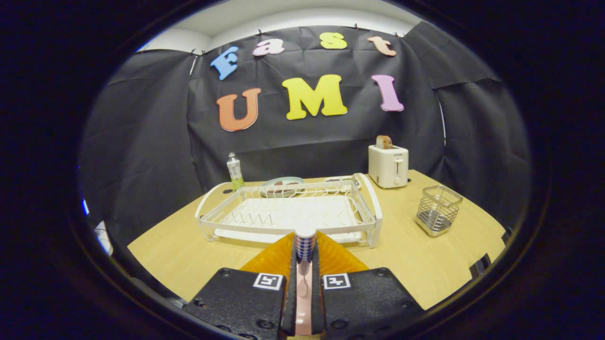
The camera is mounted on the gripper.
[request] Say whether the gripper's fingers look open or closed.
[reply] The gripper's fingers look nearly closed, with only a narrow gap between them.
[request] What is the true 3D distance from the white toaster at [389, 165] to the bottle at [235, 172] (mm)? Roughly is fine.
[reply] I'd say 621 mm.
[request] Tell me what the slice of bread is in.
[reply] The slice of bread is in the white toaster.
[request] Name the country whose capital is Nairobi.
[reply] Kenya
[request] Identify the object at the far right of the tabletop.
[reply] It is a metal wire basket.
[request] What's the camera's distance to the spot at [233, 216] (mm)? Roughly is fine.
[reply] Its depth is about 412 mm.
